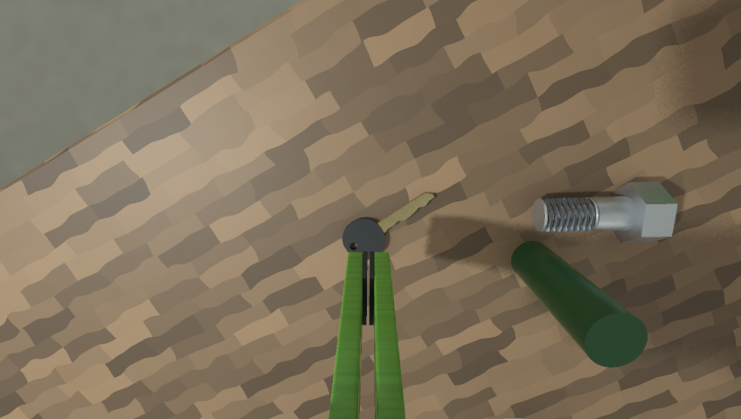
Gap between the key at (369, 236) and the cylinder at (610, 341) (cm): 5.0
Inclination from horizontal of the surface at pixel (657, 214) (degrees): 0
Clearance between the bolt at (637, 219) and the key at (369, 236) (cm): 4.6
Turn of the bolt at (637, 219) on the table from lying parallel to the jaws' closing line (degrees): 2
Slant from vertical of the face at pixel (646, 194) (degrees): 30
